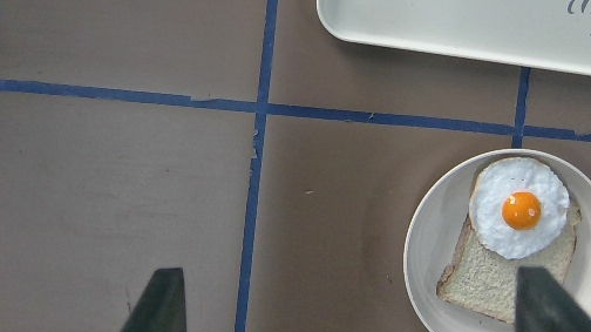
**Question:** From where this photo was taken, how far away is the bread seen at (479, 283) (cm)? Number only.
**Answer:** 49.7

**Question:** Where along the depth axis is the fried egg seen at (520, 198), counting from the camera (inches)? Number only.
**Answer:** 18.9

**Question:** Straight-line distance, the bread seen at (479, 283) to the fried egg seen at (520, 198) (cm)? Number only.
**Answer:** 8.8

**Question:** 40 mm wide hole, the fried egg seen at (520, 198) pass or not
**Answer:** No

